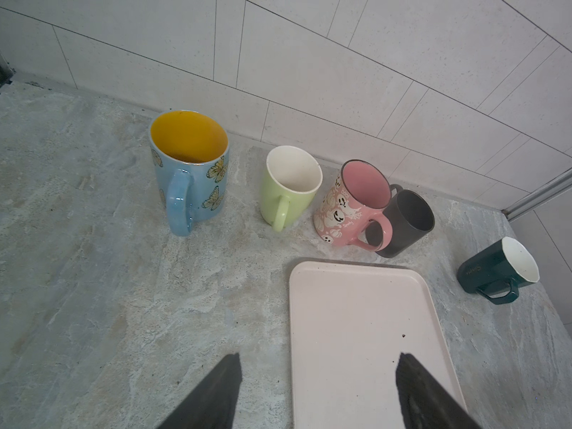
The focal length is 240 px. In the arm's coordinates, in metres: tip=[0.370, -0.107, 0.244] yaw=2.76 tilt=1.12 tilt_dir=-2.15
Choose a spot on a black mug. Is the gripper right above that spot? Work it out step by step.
Black mug: pixel (406, 222)
Going straight down, the gripper lands at: (237, 397)
Offset right in the image ≈ 0.211 m
Offset up in the image ≈ 0.214 m
Image right, in the arm's axes = (cos(yaw), sin(yaw)) = (cos(2.76), sin(2.76)) = (-0.928, 0.372)
Image up, in the arm's axes = (-sin(yaw), cos(yaw)) = (-0.372, -0.928)
Move = offset right × image right + offset up × image up = 0.211 × (-0.928, 0.372) + 0.214 × (-0.372, -0.928) = (-0.275, -0.120) m
New position = tip + move = (0.370, -0.107) + (-0.275, -0.120) = (0.095, -0.227) m
Distance to move = √((-0.275)² + (-0.120)²) = 0.300 m
Lined up (within 0.02 m)? 0.300 ≥ 0.02, so no
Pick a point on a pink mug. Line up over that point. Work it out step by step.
Pink mug: pixel (344, 212)
Going straight down, the gripper lands at: (237, 397)
Offset right in the image ≈ 0.105 m
Offset up in the image ≈ 0.212 m
Image right, in the arm's axes = (cos(yaw), sin(yaw)) = (cos(2.76), sin(2.76)) = (-0.928, 0.372)
Image up, in the arm's axes = (-sin(yaw), cos(yaw)) = (-0.372, -0.928)
Move = offset right × image right + offset up × image up = 0.105 × (-0.928, 0.372) + 0.212 × (-0.372, -0.928) = (-0.176, -0.158) m
New position = tip + move = (0.370, -0.107) + (-0.176, -0.158) = (0.194, -0.265) m
Distance to move = √((-0.176)² + (-0.158)²) = 0.237 m
Lined up to begin with (within 0.02 m)? 0.237 ≥ 0.02, so no
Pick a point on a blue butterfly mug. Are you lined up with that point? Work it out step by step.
Blue butterfly mug: pixel (191, 174)
Going straight down, the gripper lands at: (237, 397)
Offset right in the image ≈ -0.099 m
Offset up in the image ≈ 0.191 m
Image right, in the arm's axes = (cos(yaw), sin(yaw)) = (cos(2.76), sin(2.76)) = (-0.928, 0.372)
Image up, in the arm's axes = (-sin(yaw), cos(yaw)) = (-0.372, -0.928)
Move = offset right × image right + offset up × image up = -0.099 × (-0.928, 0.372) + 0.191 × (-0.372, -0.928) = (0.021, -0.214) m
New position = tip + move = (0.370, -0.107) + (0.021, -0.214) = (0.391, -0.321) m
Distance to move = √(0.021² + (-0.214)²) = 0.215 m
Lined up (within 0.02 m)? 0.215 ≥ 0.02, so no
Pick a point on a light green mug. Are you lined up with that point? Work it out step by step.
Light green mug: pixel (288, 193)
Going straight down, the gripper lands at: (237, 397)
Offset right in the image ≈ 0.015 m
Offset up in the image ≈ 0.205 m
Image right, in the arm's axes = (cos(yaw), sin(yaw)) = (cos(2.76), sin(2.76)) = (-0.928, 0.372)
Image up, in the arm's axes = (-sin(yaw), cos(yaw)) = (-0.372, -0.928)
Move = offset right × image right + offset up × image up = 0.015 × (-0.928, 0.372) + 0.205 × (-0.372, -0.928) = (-0.090, -0.185) m
New position = tip + move = (0.370, -0.107) + (-0.090, -0.185) = (0.280, -0.292) m
Distance to move = √((-0.090)² + (-0.185)²) = 0.206 m
Lined up (within 0.02 m)? 0.206 ≥ 0.02, so no
